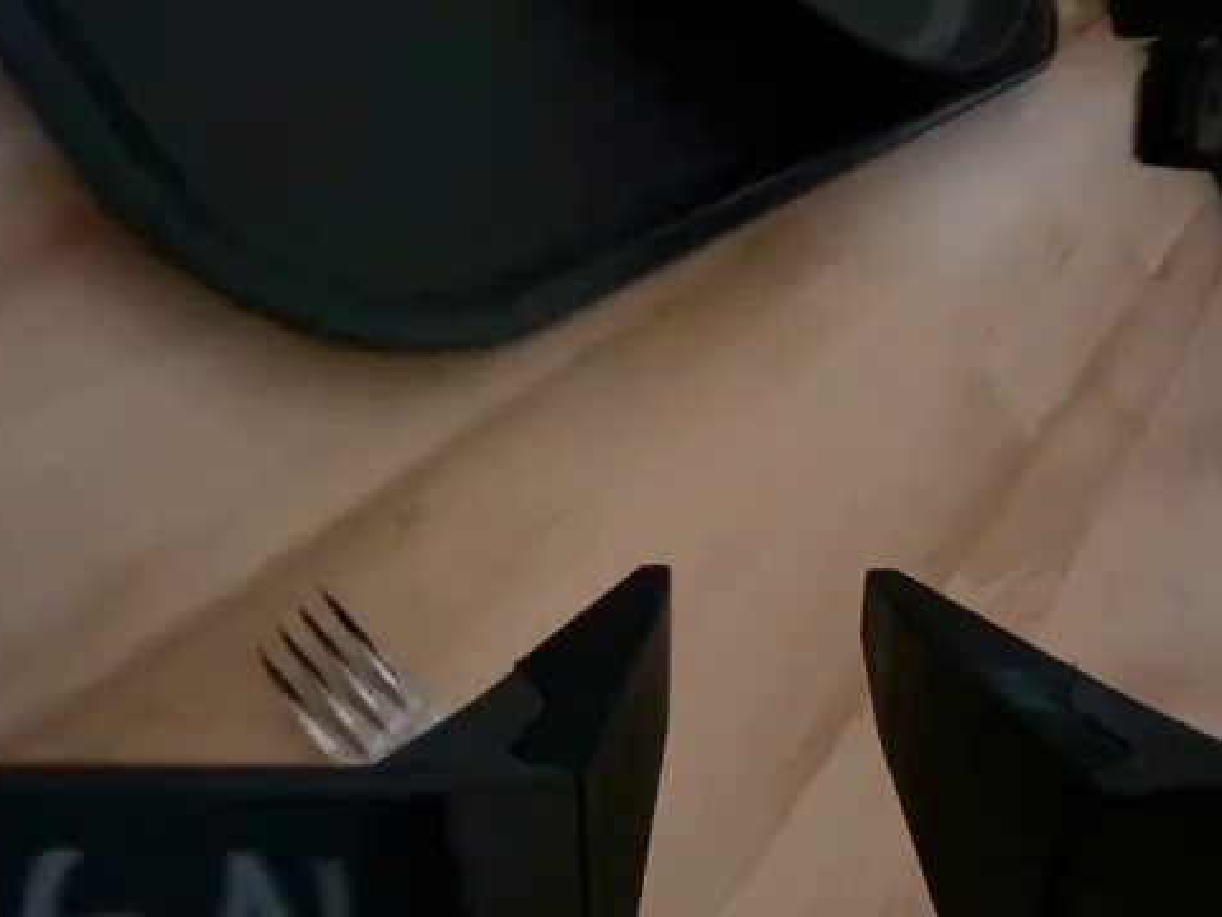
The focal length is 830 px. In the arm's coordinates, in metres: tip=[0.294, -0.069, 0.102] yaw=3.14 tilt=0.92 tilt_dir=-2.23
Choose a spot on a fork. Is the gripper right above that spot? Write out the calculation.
Fork: pixel (365, 711)
Where the gripper would land: (428, 673)
Offset right in the image ≈ -0.014 m
Offset up in the image ≈ -0.009 m
Image right, in the arm's axes = (cos(yaw), sin(yaw)) = (cos(3.14), sin(3.14)) = (-1.000, 0.002)
Image up, in the arm's axes = (-sin(yaw), cos(yaw)) = (-0.002, -1.000)
Move = offset right * image right + offset up * image up = -0.014 * (-1.000, 0.002) + (-0.009) * (-0.002, -1.000) = (0.014, 0.009) m
Goal = tip + move = (0.294, -0.069) + (0.014, 0.009) = (0.308, -0.060) m
Distance to move = sqrt(0.014^2 + 0.009^2) = 0.017 m
Lined up (within 0.02 m)? 0.017 < 0.02, so yes
